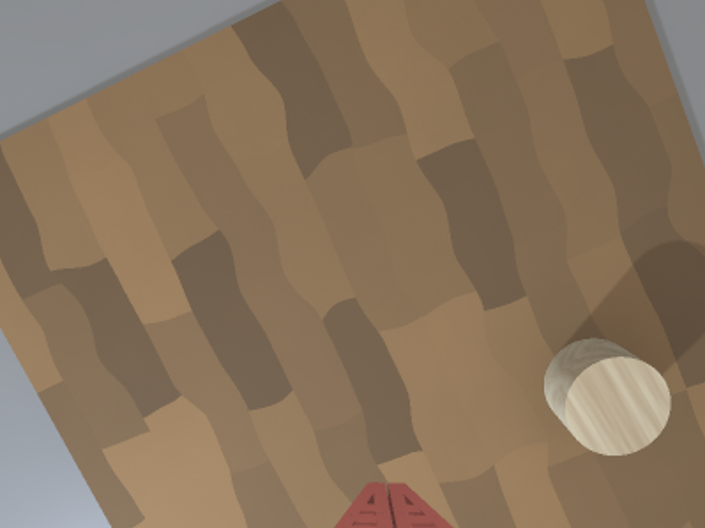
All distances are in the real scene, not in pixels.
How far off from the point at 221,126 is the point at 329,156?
0.042 m

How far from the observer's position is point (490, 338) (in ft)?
0.754

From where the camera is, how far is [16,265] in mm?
228

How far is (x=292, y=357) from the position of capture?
23.2 centimetres

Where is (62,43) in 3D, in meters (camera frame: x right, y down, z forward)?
(-0.109, -0.083, 0.218)

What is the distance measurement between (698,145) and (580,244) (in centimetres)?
5.6

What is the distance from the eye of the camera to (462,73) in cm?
21.6

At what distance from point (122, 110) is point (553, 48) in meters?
0.161

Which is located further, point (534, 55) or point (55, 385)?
point (55, 385)

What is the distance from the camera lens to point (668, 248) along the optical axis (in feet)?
0.734

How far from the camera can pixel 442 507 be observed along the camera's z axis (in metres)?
0.240

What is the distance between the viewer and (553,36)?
21.3 centimetres

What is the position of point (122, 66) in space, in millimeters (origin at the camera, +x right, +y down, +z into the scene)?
(-87, -75, 219)

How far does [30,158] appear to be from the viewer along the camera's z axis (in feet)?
0.728

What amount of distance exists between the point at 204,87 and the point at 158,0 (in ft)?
0.116
